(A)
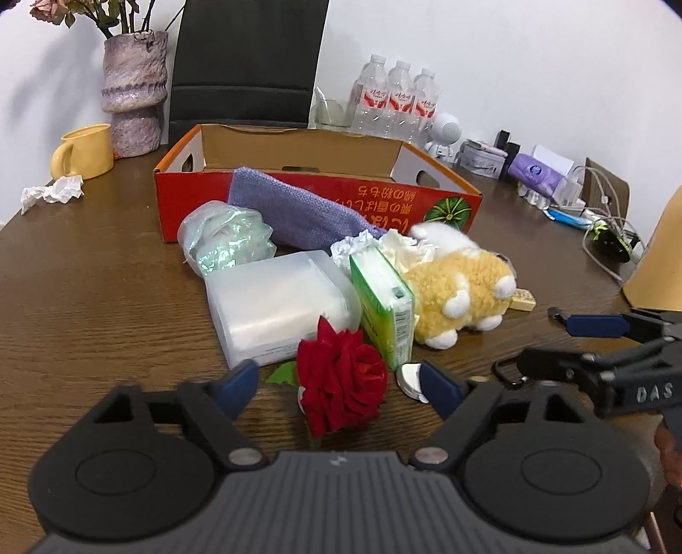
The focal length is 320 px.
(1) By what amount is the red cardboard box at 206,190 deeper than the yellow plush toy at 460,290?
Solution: 1.7 inches
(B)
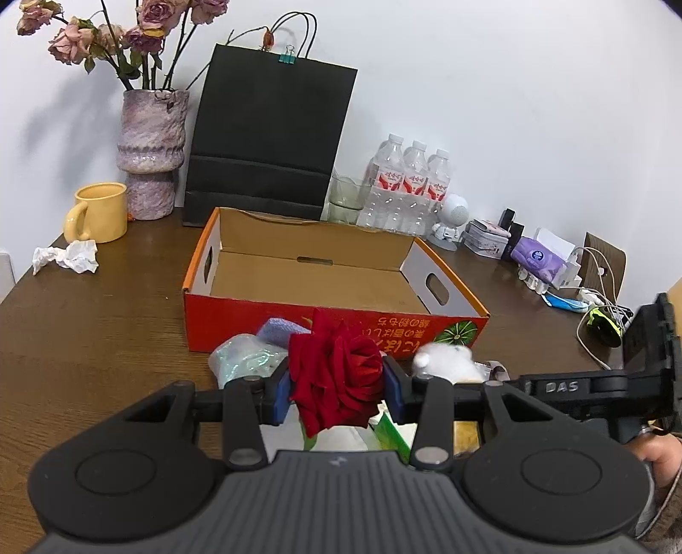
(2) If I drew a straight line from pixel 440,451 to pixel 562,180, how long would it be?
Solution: 44.0 inches
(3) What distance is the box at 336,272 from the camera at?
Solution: 19.7 inches
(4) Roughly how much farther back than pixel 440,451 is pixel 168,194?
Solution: 18.0 inches
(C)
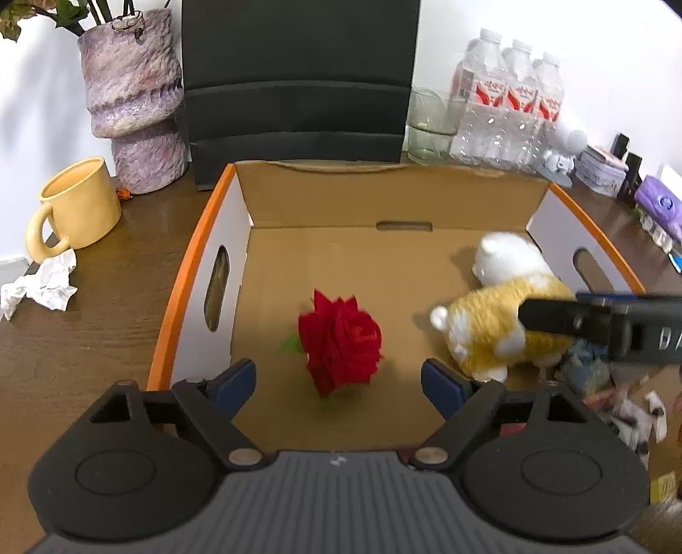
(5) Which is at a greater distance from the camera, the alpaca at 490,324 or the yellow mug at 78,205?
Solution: The yellow mug
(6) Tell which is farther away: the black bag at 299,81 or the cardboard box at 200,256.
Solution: The black bag
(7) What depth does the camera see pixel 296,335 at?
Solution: 8.7 inches
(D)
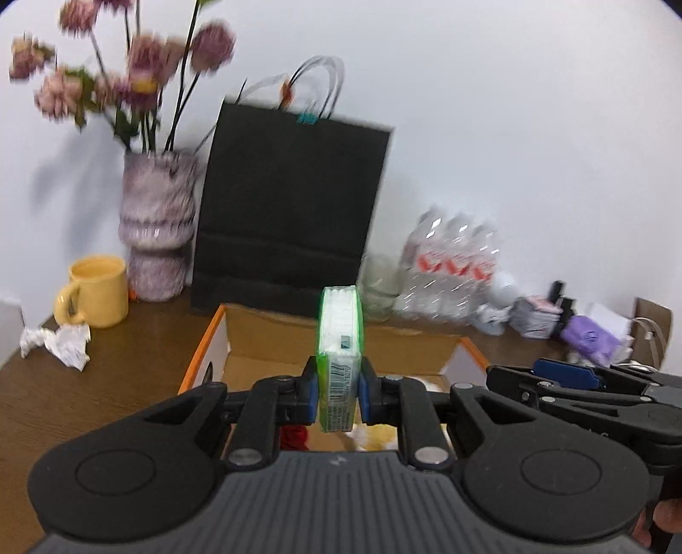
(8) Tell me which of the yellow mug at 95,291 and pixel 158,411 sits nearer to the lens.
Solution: Pixel 158,411
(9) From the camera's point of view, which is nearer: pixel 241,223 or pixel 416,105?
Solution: Pixel 241,223
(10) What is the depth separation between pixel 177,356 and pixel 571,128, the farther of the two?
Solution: 7.3 inches
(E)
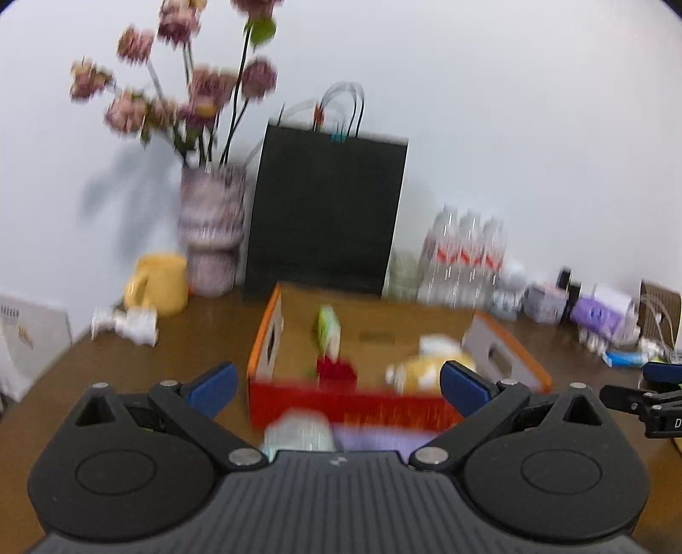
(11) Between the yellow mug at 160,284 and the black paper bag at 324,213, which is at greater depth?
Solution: The black paper bag
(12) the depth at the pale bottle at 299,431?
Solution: 8.9 inches
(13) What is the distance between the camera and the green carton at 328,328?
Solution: 16.6 inches
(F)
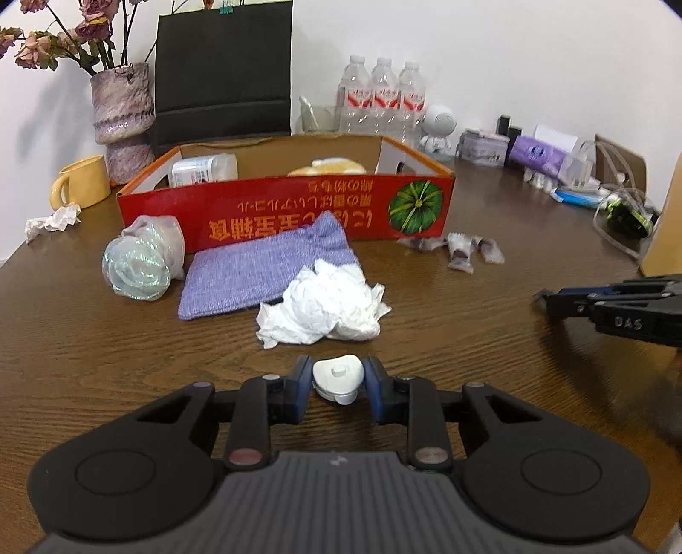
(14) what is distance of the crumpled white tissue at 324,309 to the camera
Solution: 7.3 inches
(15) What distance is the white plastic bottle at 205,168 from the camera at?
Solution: 13.3 inches
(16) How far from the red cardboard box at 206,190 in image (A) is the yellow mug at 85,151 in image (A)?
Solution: 13.0 inches
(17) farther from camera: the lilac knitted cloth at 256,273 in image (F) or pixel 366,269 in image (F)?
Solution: Pixel 366,269 in image (F)
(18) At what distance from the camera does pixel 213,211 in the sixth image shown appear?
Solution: 10.4 inches
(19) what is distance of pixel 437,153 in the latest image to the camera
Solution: 27.0 inches
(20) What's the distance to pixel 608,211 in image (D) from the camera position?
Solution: 25.6 inches
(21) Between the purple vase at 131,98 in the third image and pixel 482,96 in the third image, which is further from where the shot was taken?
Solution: Pixel 482,96 in the third image
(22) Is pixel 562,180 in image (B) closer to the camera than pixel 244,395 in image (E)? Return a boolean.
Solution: False
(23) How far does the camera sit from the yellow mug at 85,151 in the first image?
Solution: 13.6 inches
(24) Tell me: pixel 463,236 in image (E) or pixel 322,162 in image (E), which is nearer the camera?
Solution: Pixel 322,162 in image (E)
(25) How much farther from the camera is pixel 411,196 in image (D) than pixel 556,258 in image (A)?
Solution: 6.4 inches
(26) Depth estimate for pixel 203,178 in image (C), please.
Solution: 13.7 inches
